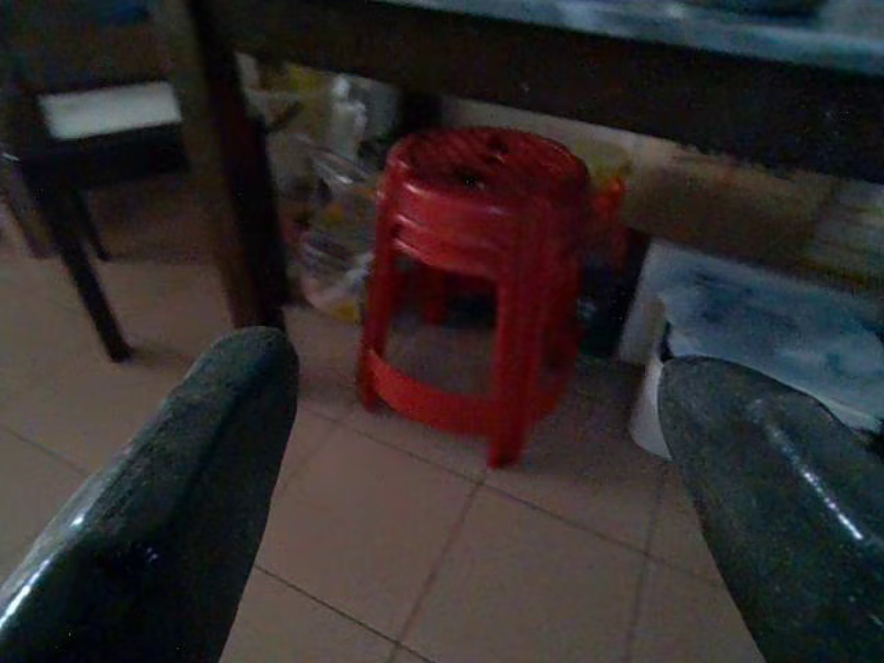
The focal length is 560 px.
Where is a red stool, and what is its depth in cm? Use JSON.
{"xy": [522, 231], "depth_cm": 72.0}
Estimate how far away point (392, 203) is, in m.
0.780
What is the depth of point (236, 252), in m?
0.834
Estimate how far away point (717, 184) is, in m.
0.912
